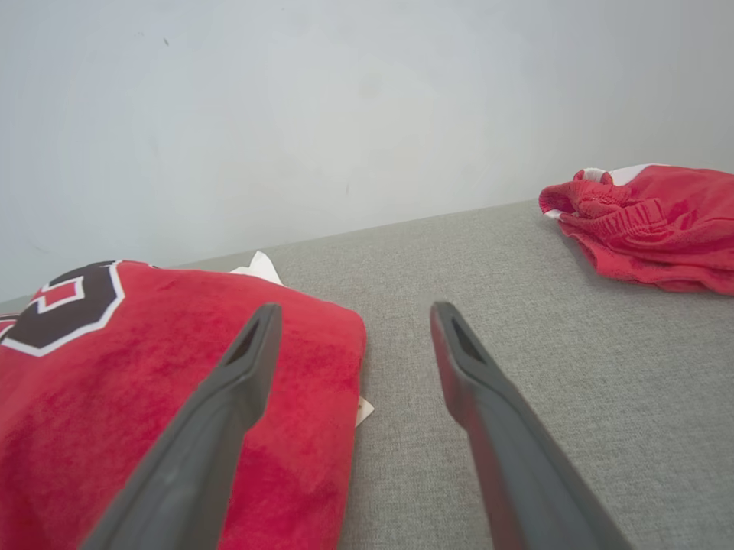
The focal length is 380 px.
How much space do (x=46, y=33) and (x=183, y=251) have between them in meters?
0.341

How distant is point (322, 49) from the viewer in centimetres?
46.6

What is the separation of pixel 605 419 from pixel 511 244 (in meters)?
0.171

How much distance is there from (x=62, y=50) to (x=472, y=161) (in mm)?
574

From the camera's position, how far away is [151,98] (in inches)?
19.82

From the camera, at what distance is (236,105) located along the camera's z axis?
1.652 feet

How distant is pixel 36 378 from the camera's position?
12.2cm

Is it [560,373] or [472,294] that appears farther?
[472,294]

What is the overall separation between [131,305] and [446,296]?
19.3 cm

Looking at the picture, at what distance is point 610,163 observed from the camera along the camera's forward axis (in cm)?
52.1

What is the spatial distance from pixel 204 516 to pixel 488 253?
11.21 inches

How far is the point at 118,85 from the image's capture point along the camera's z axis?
497mm

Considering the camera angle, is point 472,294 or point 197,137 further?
point 197,137

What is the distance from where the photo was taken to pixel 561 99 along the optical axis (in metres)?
0.483

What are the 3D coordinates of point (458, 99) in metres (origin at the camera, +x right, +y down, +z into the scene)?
(0.120, -0.231, 0.489)

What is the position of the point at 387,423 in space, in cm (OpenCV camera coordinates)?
(1.1, 7.7, 19.4)

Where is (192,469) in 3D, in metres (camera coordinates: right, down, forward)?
(-0.029, 0.032, 0.061)

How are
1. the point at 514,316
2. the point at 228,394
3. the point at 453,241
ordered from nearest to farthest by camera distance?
the point at 228,394 < the point at 514,316 < the point at 453,241

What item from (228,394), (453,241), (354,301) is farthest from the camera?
(453,241)

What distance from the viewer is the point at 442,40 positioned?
1.494ft

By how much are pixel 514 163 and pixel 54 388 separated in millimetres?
550

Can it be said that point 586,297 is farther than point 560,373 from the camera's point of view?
Yes

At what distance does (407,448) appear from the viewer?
0.592 ft
